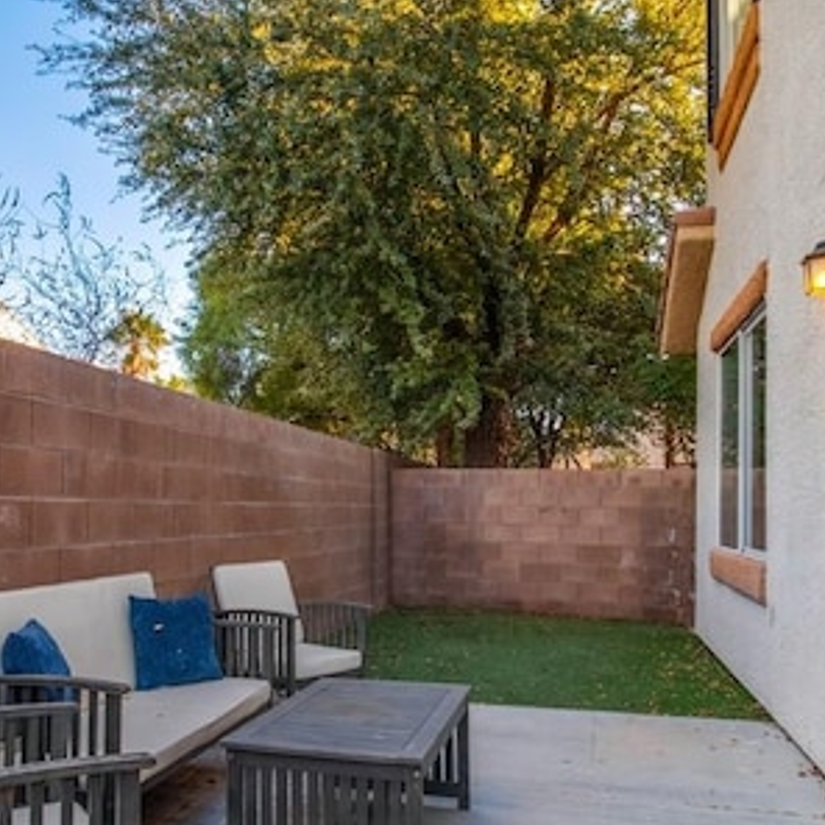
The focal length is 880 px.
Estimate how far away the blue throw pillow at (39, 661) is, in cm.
324.2
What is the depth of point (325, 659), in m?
4.957
